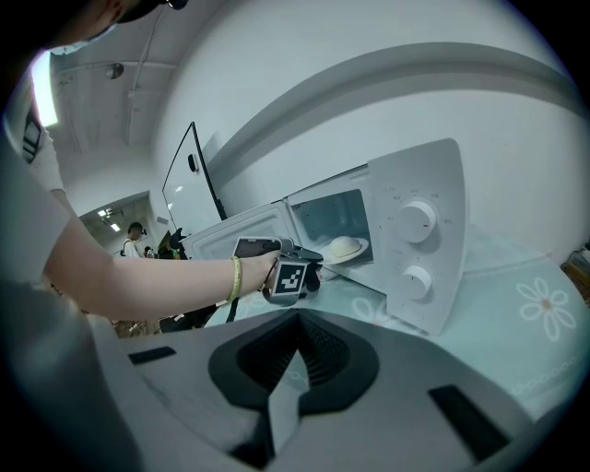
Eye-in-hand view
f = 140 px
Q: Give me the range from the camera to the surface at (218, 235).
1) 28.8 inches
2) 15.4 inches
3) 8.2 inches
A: 2)
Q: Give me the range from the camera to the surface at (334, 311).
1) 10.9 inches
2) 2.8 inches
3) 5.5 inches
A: 1)
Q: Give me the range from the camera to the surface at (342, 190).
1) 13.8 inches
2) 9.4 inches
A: 2)
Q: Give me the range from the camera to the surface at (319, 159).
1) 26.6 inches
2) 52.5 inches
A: 1)
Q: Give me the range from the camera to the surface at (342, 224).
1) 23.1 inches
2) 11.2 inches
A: 1)
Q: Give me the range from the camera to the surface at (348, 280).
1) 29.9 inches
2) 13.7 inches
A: 2)
